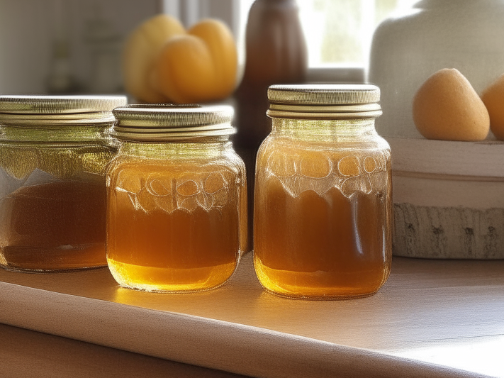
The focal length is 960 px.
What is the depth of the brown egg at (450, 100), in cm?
85.9
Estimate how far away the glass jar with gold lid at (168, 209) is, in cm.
75.3
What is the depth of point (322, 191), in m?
0.741
